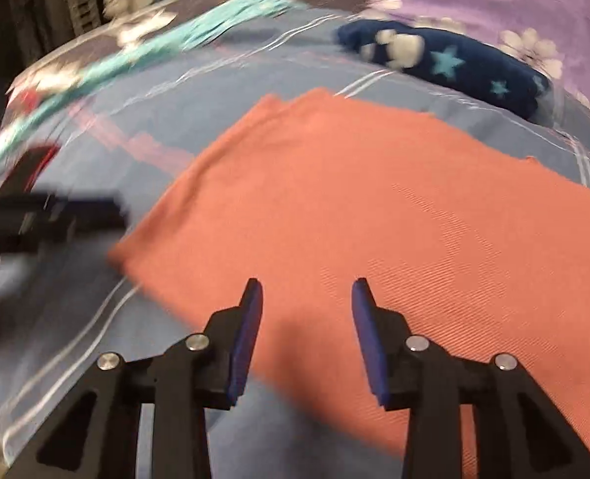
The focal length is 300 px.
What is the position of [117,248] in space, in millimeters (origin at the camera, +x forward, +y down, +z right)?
(178, 9, -119)

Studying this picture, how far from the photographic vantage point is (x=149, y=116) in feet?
1.072

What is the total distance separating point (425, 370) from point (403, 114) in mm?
255

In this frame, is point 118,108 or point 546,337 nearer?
point 546,337

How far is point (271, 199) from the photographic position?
0.641ft

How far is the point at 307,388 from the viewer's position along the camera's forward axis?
130mm

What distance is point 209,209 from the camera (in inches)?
7.59

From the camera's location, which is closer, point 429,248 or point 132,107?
point 429,248

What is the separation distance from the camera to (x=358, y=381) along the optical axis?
129mm

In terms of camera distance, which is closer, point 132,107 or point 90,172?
point 90,172

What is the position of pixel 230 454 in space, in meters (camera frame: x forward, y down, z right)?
(0.112, 0.101, -0.031)

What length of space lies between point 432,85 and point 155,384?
1.453 ft

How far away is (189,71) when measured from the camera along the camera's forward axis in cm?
42.9

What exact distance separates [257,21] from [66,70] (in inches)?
17.50

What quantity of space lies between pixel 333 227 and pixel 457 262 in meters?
0.077

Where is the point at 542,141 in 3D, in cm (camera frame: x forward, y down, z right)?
(25.9, -11.1, 30.1)

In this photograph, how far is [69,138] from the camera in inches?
12.34

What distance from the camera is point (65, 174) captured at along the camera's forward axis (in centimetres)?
26.3

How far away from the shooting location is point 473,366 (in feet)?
0.235

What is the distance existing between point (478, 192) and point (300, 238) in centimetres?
13.6

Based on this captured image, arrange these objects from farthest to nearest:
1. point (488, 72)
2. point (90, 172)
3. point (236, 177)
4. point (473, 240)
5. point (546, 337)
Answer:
point (488, 72) > point (90, 172) > point (236, 177) > point (473, 240) > point (546, 337)

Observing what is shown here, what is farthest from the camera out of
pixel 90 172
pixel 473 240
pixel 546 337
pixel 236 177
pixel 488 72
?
pixel 488 72

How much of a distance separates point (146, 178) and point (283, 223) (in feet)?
0.473
